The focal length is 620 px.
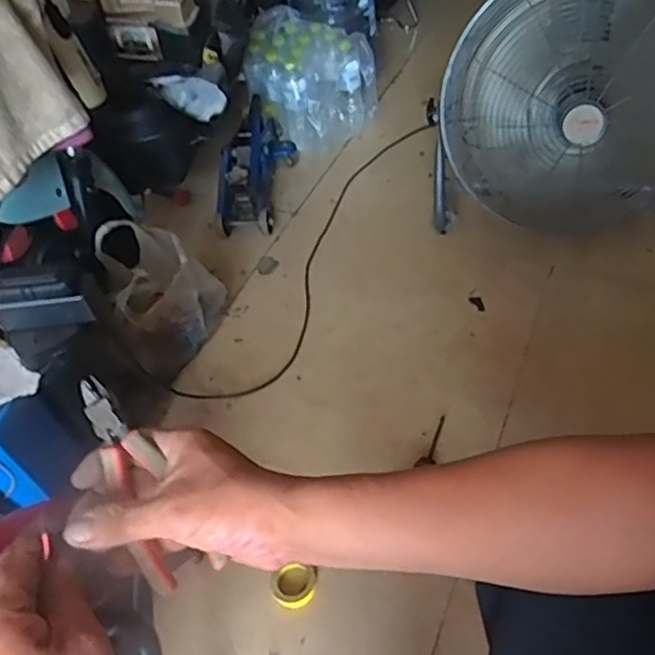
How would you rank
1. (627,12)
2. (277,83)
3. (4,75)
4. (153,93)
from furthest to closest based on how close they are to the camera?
(277,83) > (153,93) > (627,12) > (4,75)

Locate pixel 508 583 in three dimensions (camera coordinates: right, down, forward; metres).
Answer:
(0.111, 0.156, 0.374)

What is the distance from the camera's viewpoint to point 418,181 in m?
1.449

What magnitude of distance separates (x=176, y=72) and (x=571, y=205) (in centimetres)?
82.0

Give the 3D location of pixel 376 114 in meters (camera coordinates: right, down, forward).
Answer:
(0.131, -0.560, 1.640)

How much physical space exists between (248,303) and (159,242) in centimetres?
25.6

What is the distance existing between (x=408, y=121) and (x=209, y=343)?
0.833 meters

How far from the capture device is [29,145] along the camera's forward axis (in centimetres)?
88.8

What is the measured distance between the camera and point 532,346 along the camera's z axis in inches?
45.04

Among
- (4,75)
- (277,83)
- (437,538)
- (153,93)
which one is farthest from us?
(277,83)

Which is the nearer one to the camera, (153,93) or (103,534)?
(103,534)

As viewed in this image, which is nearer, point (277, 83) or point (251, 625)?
point (251, 625)

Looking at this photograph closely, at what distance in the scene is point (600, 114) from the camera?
1012 millimetres

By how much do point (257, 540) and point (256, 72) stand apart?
4.508 feet

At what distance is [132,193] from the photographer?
125.6 cm

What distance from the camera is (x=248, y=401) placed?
1.119 metres

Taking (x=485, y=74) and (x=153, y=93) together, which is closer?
(x=485, y=74)

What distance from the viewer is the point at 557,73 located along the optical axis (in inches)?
39.91

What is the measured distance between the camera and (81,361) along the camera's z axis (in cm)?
91.8

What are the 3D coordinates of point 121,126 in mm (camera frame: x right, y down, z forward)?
(-373, -366, 1174)

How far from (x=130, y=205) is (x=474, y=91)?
2.196ft

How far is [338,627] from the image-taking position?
84.3 centimetres

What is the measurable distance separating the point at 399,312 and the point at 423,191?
0.354m
